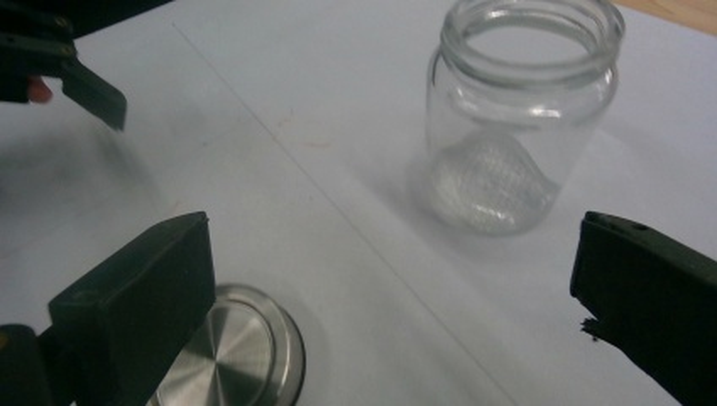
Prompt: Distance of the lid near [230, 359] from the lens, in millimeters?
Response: Its depth is about 161 mm.

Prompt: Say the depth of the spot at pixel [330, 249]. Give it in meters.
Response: 0.206 m or so.

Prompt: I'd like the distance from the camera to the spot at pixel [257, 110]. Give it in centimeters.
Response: 28.2 cm, roughly.

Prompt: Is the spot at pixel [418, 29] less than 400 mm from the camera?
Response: yes

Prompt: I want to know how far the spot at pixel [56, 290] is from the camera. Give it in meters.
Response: It's roughly 0.212 m from the lens.

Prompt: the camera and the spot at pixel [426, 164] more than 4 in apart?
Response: yes

